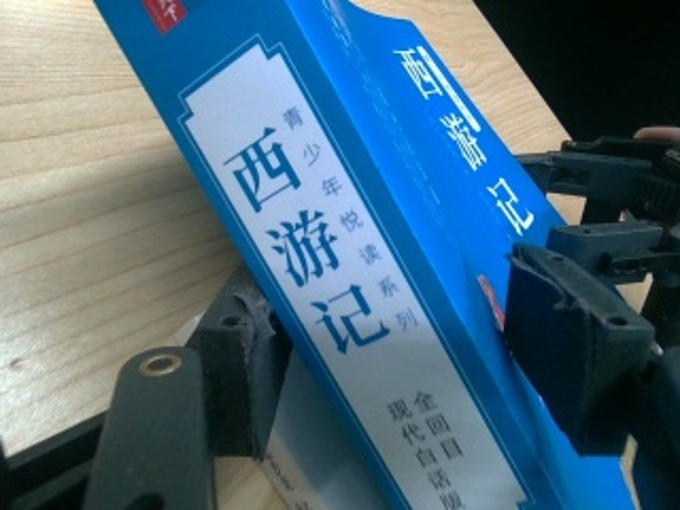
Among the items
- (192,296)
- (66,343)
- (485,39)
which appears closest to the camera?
(66,343)

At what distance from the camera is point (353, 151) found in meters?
0.073

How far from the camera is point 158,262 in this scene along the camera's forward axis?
0.134 meters

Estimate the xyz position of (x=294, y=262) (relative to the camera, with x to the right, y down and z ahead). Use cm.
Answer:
(-0.8, 0.1, 7.9)

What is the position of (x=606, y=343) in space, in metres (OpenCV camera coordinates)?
(0.038, 0.013, 0.065)

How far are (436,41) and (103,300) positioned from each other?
1.030ft

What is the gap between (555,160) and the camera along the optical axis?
0.220 meters

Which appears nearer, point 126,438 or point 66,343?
point 126,438

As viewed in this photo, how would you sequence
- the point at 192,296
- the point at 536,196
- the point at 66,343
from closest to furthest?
the point at 66,343, the point at 192,296, the point at 536,196

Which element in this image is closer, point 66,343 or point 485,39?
point 66,343

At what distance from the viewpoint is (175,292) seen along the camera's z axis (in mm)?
132

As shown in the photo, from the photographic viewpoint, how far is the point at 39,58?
139 mm

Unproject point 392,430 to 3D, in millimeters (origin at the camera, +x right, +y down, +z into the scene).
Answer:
(9, 30, 79)

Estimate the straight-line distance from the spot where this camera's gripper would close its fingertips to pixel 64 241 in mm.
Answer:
85

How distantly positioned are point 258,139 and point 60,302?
0.073 meters

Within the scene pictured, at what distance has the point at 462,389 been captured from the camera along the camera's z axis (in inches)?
2.95

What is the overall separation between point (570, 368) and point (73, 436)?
2.88 inches

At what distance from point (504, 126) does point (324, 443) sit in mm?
316

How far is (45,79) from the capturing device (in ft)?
0.451

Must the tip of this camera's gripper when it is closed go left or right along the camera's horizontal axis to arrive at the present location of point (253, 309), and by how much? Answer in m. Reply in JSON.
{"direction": "left", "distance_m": 0.027}

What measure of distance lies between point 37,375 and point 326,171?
8.2 centimetres

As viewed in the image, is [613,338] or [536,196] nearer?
[613,338]

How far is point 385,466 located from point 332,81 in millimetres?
66

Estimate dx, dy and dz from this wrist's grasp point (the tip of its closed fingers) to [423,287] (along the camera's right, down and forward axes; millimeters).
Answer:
(1, -2, -40)

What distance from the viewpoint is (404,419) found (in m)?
0.078

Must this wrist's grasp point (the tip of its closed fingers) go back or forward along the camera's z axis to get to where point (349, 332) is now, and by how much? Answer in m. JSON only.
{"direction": "back", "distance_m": 0.035}

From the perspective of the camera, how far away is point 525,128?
38.6cm
